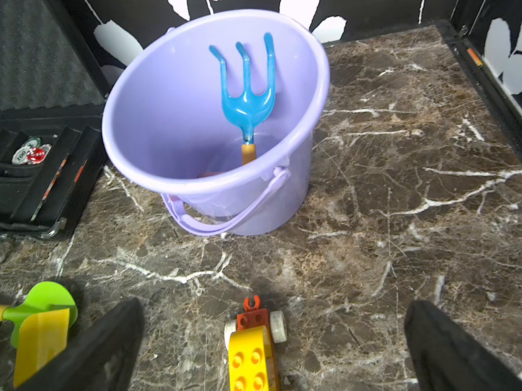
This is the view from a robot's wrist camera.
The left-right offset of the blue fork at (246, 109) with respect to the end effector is 0.032 m left.
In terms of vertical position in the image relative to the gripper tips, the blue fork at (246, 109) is further up.
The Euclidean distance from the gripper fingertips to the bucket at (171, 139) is 0.279 m.
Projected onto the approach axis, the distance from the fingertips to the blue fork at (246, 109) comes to 0.253 m.
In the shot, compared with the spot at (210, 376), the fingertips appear higher.
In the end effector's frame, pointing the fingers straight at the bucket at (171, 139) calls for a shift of 0.126 m left and 0.043 m down.
